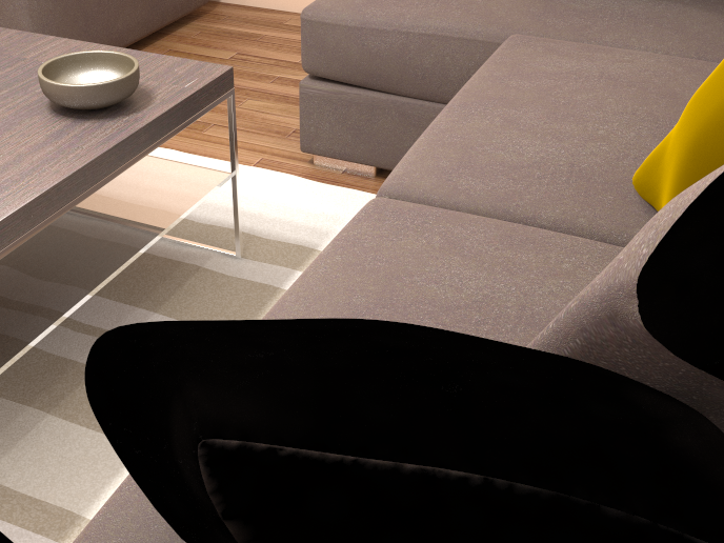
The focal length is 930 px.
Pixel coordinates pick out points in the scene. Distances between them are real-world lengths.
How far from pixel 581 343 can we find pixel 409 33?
1854 millimetres

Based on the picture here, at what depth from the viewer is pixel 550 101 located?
205cm

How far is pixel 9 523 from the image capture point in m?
1.76

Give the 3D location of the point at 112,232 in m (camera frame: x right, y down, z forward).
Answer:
(-0.58, -0.09, 2.15)

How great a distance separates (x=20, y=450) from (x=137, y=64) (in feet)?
2.83

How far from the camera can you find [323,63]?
9.20ft

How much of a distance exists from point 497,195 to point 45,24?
7.33ft

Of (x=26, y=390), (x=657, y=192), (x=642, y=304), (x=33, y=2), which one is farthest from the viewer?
(x=33, y=2)

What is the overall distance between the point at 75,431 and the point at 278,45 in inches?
96.5

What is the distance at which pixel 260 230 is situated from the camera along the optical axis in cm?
267

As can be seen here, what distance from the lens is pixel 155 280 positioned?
2.45 metres

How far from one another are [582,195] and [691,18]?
1.11 meters

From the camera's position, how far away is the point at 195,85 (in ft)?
7.04

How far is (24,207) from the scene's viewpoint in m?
1.66

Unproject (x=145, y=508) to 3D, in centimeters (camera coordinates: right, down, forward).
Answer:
(-25, 27, 109)

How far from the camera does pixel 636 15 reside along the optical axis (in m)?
2.58

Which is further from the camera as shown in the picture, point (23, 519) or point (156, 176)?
point (156, 176)

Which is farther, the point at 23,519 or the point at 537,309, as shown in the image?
the point at 23,519

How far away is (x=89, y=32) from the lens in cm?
354

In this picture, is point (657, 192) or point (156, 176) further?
point (156, 176)

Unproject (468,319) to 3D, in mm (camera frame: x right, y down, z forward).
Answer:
(155, 69, 1371)

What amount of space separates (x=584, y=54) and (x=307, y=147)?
3.23ft

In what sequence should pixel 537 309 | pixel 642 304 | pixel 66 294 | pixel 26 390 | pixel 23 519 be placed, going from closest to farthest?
pixel 642 304 → pixel 537 309 → pixel 23 519 → pixel 66 294 → pixel 26 390
